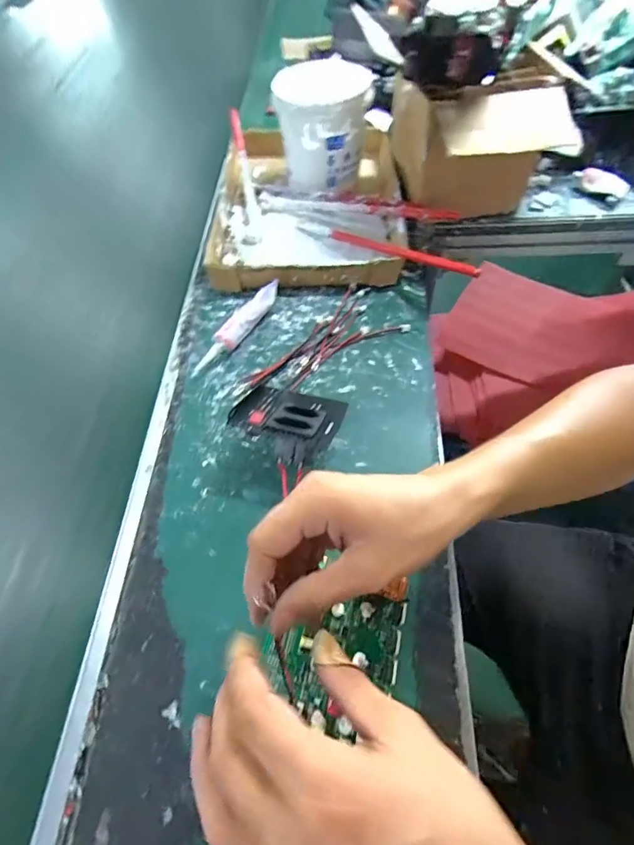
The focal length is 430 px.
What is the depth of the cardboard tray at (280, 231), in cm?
58.7
